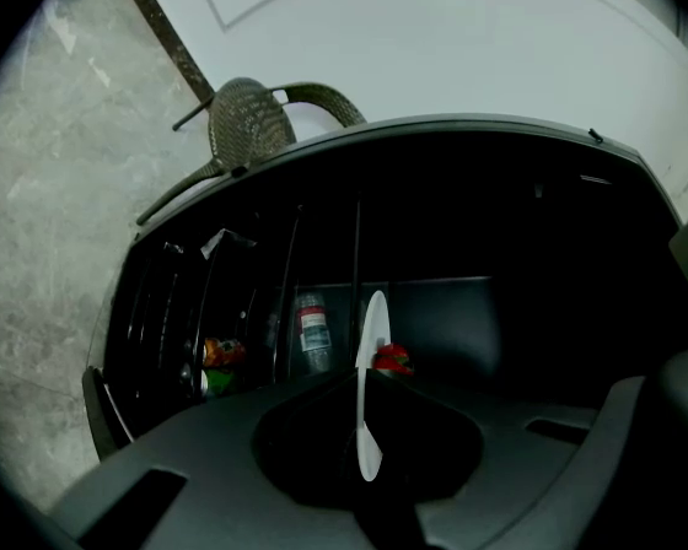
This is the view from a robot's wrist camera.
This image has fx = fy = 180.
the spot at pixel (238, 330) range from camera (cm)	48.1
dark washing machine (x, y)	no dark washing machine in this image
camera depth of the spot at pixel (333, 141) (cm)	14.8
